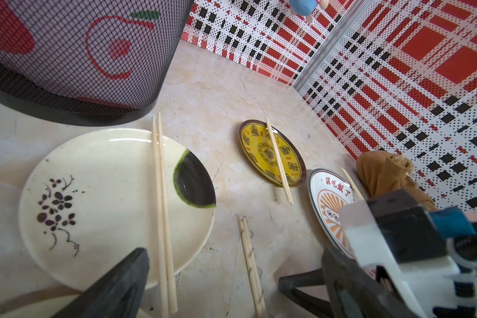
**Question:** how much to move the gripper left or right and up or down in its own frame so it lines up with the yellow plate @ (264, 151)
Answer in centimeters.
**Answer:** right 5.7 and down 6.7

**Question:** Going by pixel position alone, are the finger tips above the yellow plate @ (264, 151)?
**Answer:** no

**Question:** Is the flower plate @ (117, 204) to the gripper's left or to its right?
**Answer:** left

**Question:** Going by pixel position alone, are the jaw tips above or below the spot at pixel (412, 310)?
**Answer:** above

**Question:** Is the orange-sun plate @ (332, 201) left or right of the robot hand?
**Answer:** right

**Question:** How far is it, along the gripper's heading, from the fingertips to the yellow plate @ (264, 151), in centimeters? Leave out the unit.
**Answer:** 25.0

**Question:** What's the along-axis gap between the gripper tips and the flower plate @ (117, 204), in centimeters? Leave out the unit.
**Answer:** 6.6

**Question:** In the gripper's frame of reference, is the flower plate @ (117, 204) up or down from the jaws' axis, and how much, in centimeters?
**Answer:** down 2.5

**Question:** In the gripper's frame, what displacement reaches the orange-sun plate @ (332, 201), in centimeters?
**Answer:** right 19.0, down 15.1 and forward 21.6

